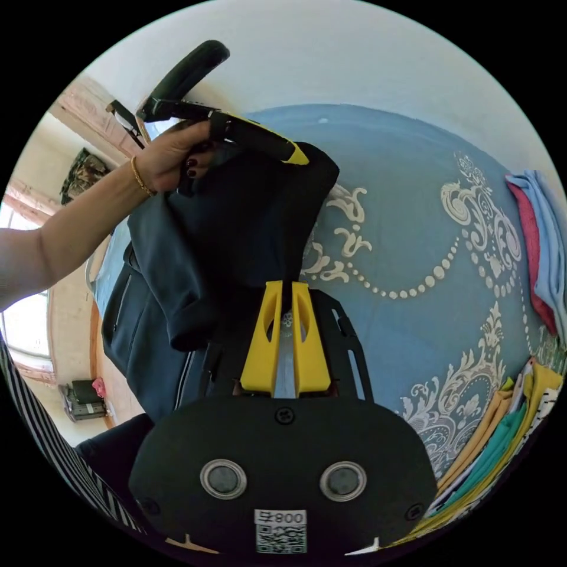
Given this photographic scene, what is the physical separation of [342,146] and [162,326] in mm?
505

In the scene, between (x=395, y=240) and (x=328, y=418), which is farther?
(x=395, y=240)

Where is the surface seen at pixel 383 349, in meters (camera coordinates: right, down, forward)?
(0.118, 0.073, 0.171)

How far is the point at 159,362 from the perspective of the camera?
26.1cm

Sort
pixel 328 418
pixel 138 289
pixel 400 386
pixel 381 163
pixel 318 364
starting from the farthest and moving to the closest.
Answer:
pixel 138 289, pixel 381 163, pixel 400 386, pixel 318 364, pixel 328 418

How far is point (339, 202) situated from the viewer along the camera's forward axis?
0.737 feet

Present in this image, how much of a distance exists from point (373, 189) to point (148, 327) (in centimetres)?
50.3

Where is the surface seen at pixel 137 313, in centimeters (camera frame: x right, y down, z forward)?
(-35.8, 6.2, 30.5)

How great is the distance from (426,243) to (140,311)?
56.5cm

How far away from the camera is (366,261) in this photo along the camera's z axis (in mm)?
198

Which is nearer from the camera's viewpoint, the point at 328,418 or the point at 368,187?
the point at 328,418

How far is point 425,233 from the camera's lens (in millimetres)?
176

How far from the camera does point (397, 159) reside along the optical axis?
20.4 cm

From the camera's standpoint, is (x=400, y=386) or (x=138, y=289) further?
(x=138, y=289)

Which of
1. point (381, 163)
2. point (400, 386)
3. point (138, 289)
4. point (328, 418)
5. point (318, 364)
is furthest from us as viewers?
point (138, 289)

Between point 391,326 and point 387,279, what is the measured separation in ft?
0.191

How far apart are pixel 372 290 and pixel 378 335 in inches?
2.16

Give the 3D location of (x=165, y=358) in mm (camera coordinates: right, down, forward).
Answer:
(-238, 137, 260)

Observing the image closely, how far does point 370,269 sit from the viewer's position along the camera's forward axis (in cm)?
19.5

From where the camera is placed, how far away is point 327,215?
0.228m

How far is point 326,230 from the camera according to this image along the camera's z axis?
0.738 feet

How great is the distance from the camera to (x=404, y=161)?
0.653 feet
